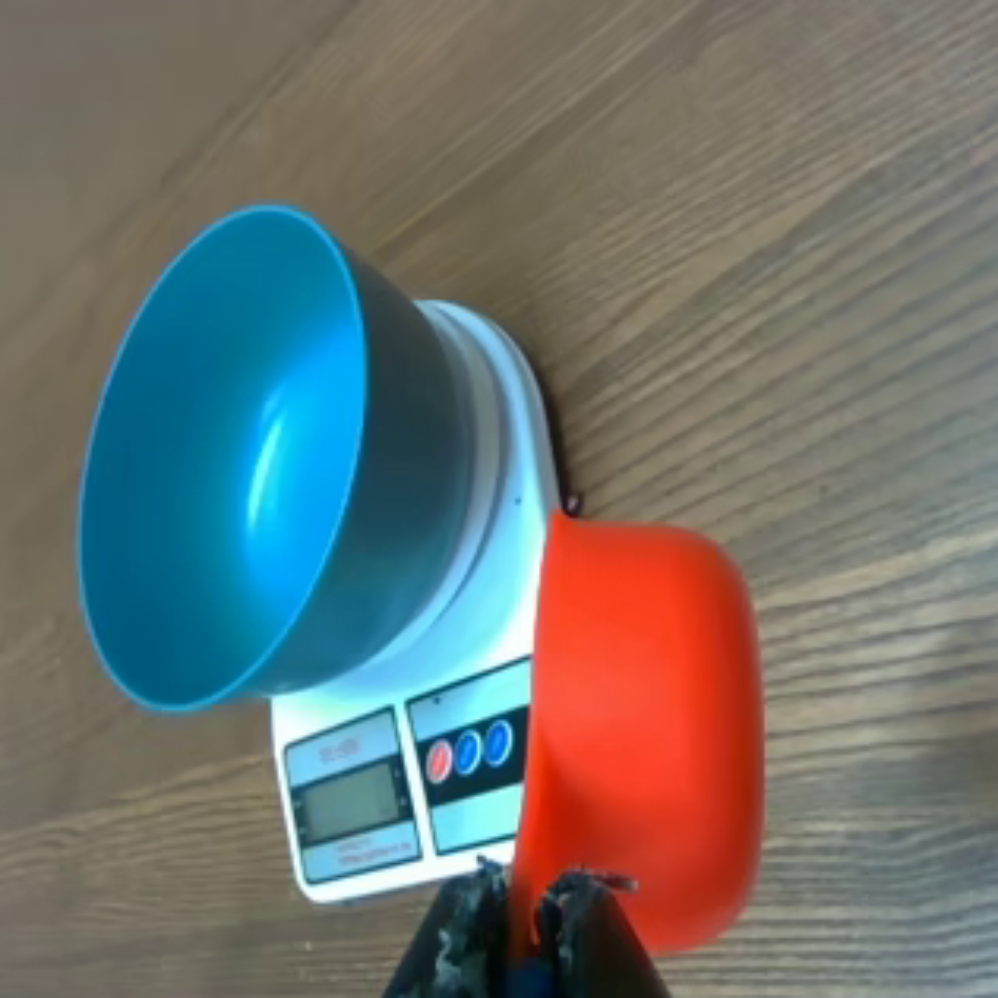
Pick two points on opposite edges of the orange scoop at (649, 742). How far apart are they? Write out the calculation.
Real size ≈ 2.8 cm
Edges: (532, 731), (758, 753)
Size in the image = √((758 − 532)² + (753 − 731)²) = 227 px
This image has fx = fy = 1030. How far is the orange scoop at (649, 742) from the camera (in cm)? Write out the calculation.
Depth = focal length × real size / size in the image = 1030 × 2.8 / 227 = 12.7 cm
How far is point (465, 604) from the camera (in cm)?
35.7
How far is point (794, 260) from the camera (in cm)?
32.6
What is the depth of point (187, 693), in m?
0.340
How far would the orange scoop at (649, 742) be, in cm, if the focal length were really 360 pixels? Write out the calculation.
Depth = focal length × real size / size in the image = 360 × 2.8 / 227 = 4.4 cm
